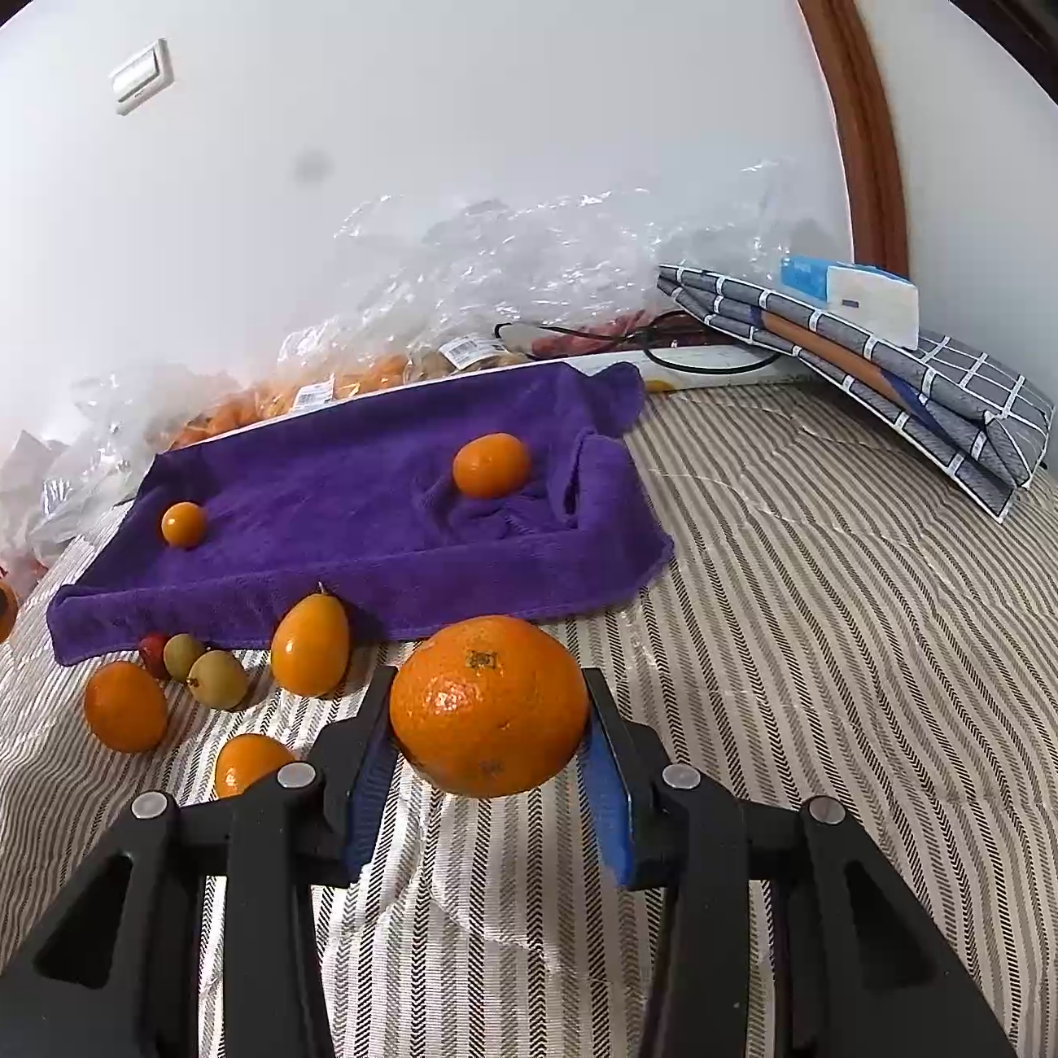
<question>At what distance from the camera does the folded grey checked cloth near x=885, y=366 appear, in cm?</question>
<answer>Approximately 20.5 cm.</answer>
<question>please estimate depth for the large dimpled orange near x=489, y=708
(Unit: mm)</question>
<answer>The camera is 89 mm from the large dimpled orange near x=489, y=708.</answer>
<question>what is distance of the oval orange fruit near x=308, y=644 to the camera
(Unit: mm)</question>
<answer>The oval orange fruit near x=308, y=644 sits about 180 mm away.</answer>
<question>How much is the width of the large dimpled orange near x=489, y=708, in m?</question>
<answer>About 0.039 m.</answer>
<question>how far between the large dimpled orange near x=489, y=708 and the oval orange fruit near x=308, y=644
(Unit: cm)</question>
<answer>About 11.4 cm.</answer>
